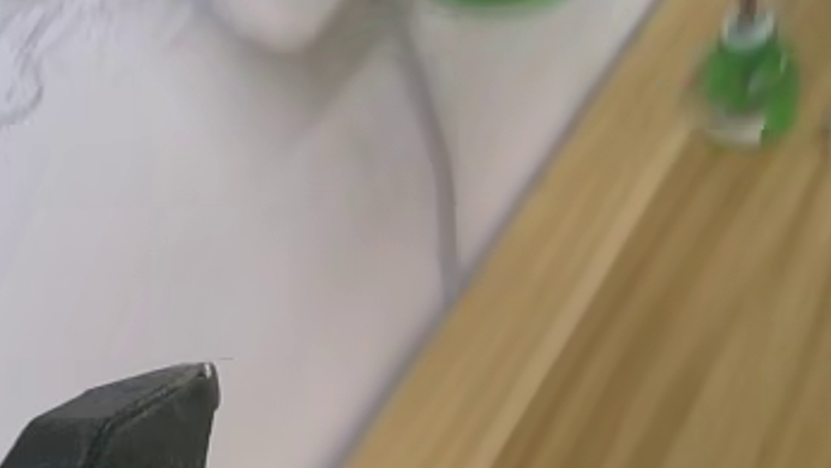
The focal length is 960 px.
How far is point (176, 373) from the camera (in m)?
0.098
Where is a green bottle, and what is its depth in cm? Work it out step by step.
Position in the image: (750, 80)
Edges: (707, 58), (793, 58)
Size in pixels = 793 − 707 = 86 px
True size ≈ 3.8 cm
Distance = focal length × true size / size in pixels = 960 × 3.8 / 86 = 42.4 cm
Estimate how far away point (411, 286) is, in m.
0.433
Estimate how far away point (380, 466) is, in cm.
39.2
